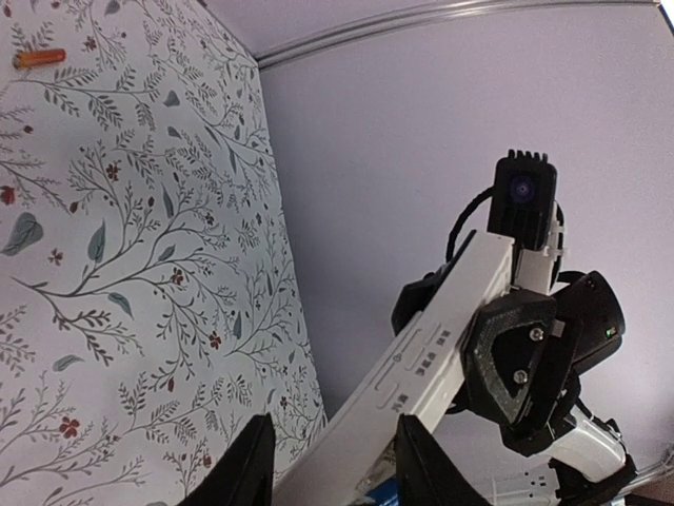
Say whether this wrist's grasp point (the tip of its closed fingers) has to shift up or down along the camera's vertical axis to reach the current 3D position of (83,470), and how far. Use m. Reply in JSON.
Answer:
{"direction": "down", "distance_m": 0.079}

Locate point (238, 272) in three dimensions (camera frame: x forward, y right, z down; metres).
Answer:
(0.405, -0.110, 0.029)

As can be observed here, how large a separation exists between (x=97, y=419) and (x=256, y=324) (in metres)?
0.25

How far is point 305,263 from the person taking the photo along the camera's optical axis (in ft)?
2.12

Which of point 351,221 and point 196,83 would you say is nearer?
point 196,83

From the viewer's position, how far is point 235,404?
1.086 ft

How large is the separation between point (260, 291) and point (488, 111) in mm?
494

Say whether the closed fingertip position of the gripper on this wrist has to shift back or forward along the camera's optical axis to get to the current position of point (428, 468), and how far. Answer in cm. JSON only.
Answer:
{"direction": "back", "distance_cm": 2.7}

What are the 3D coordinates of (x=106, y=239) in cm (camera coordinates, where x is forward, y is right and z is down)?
(22.1, -16.1, -0.6)

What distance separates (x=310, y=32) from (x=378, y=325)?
563 mm

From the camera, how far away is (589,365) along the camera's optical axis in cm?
22.0

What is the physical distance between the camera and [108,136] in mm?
234

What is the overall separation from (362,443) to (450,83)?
2.121 ft

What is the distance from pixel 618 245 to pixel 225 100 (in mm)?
704

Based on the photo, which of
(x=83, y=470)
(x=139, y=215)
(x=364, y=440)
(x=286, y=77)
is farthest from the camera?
(x=286, y=77)

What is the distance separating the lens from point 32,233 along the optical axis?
15.9 cm

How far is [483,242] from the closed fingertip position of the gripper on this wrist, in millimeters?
96

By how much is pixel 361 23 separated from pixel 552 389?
67.7 centimetres

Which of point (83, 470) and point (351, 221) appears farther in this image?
point (351, 221)

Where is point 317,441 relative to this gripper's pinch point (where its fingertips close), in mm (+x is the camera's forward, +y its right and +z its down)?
(5, -5, 5)

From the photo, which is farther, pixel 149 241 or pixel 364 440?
pixel 149 241

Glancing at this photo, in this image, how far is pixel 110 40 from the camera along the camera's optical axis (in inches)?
9.29

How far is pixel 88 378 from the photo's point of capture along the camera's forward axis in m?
0.18

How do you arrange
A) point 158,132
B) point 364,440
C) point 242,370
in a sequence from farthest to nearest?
point 242,370 > point 158,132 > point 364,440

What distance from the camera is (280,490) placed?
8.6 centimetres

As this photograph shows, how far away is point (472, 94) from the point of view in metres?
0.58

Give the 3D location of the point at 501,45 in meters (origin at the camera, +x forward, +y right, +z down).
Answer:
(0.567, 0.323, -0.388)
